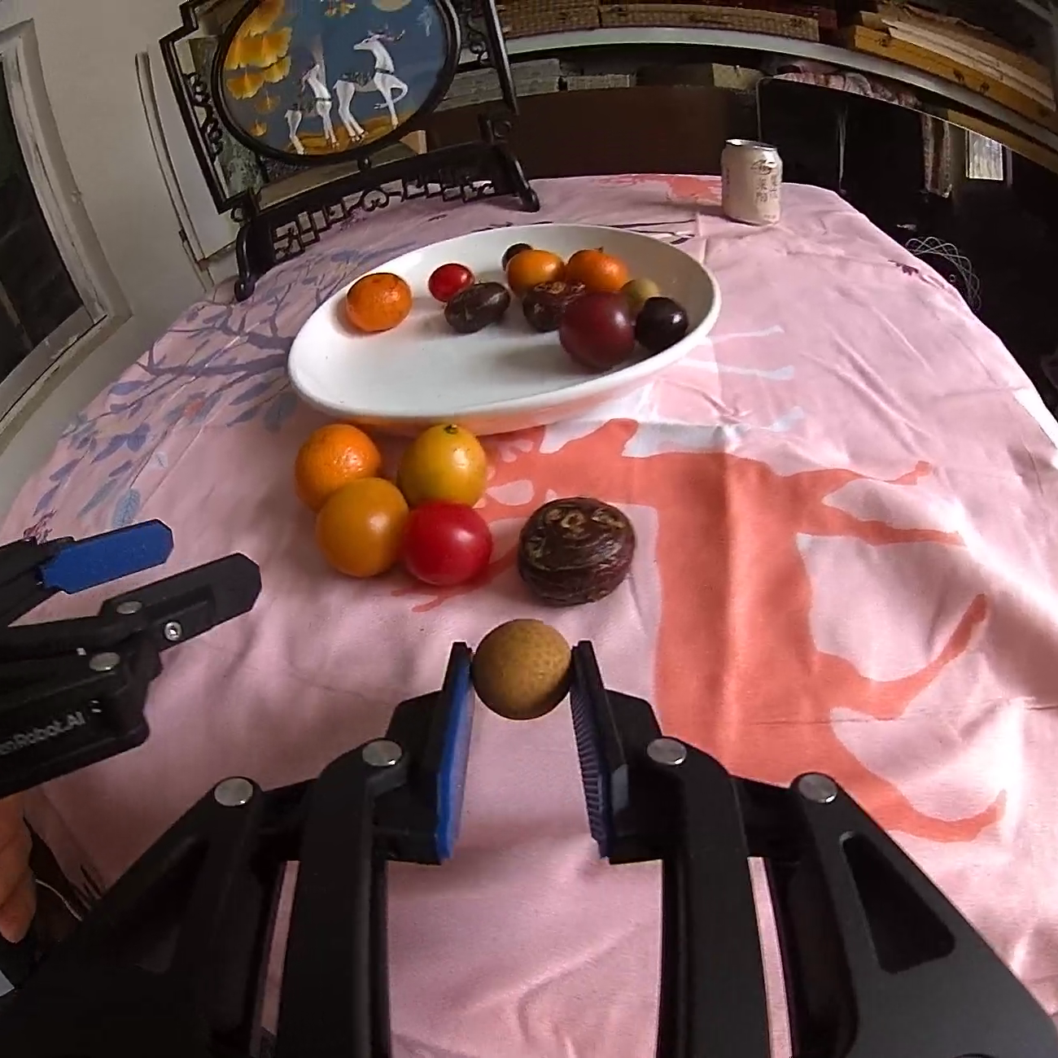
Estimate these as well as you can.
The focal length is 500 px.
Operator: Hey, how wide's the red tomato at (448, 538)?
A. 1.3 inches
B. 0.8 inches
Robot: A
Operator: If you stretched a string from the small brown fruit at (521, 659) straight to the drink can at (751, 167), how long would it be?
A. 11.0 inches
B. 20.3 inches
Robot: B
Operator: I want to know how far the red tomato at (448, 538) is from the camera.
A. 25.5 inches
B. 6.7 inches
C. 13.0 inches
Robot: B
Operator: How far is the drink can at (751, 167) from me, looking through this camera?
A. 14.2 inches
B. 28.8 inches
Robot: A
